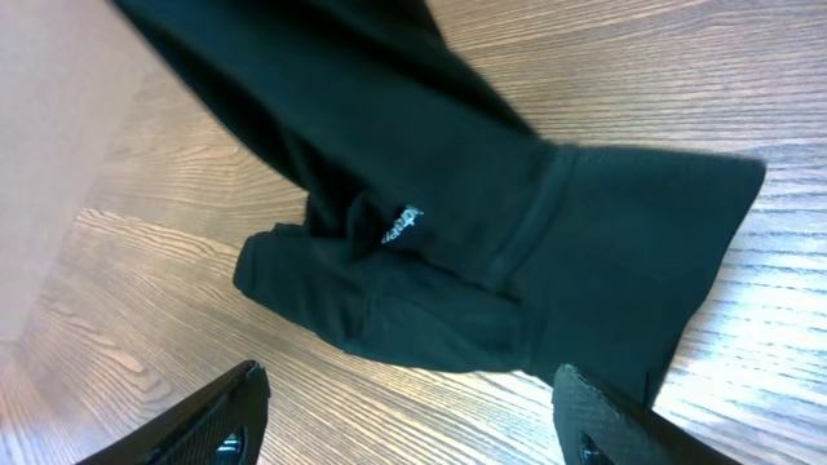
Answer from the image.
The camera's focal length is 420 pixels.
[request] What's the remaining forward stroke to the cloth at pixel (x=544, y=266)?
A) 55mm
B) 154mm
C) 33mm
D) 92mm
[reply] B) 154mm
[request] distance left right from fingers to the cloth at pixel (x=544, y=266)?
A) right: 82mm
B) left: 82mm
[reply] A) right: 82mm
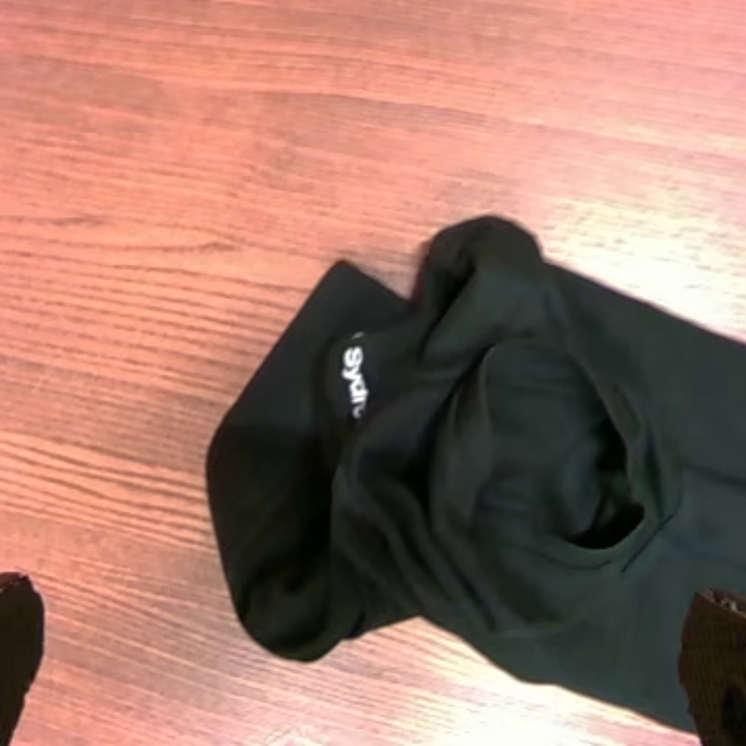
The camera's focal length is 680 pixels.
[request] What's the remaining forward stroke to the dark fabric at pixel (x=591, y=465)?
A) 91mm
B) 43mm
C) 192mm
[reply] C) 192mm
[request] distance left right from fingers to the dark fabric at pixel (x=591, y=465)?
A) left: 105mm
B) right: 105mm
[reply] B) right: 105mm
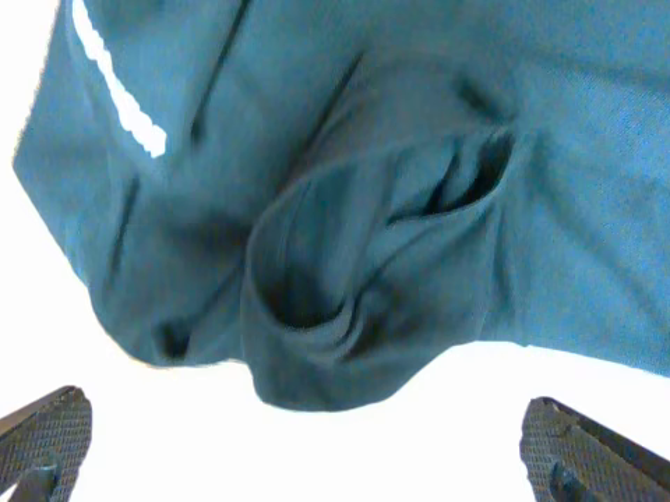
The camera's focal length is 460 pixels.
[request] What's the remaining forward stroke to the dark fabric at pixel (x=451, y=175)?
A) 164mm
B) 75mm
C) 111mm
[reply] C) 111mm
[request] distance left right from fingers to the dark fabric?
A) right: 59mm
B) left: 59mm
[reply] A) right: 59mm
